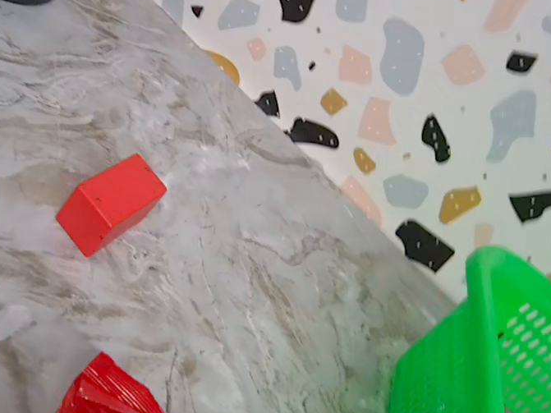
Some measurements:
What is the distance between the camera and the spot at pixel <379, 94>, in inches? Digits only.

20.9

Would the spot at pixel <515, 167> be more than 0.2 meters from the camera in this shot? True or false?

true

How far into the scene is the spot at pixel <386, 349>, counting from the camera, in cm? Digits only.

43.7

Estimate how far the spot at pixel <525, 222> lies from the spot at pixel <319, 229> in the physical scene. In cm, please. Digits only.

19.7

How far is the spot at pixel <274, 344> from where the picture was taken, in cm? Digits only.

35.0

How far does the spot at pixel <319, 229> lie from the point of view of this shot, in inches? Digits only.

18.5

